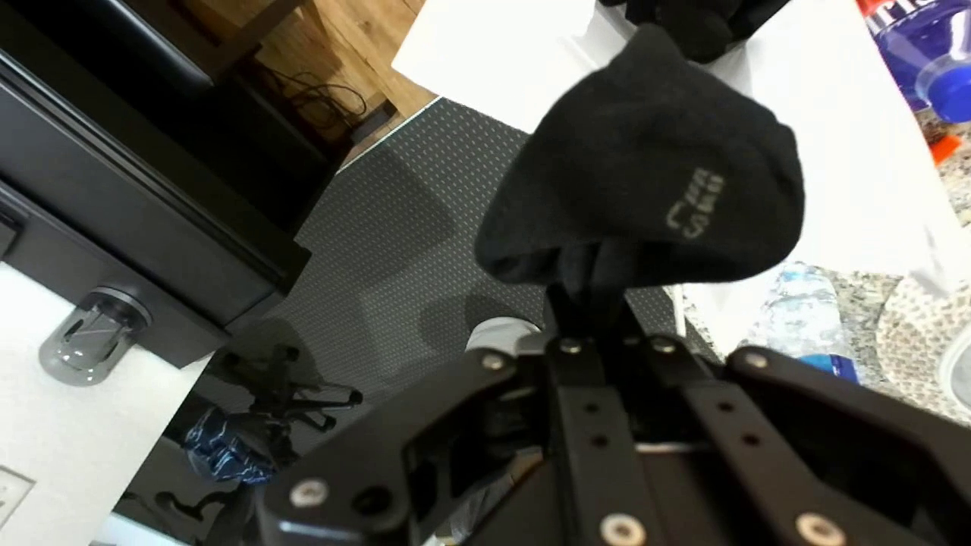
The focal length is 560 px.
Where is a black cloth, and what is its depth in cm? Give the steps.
Location: (645, 167)
Opposite edges: (579, 299), (736, 93)
Size in the image = √((736 - 579)² + (299 - 93)²) = 259 px
Actual size ≈ 6.3 cm
Distance from the camera = focal length × actual size / size in the image = 560 × 6.3 / 259 = 13.6 cm
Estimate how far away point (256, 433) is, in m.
2.444
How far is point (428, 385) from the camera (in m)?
0.113
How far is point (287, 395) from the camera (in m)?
2.753
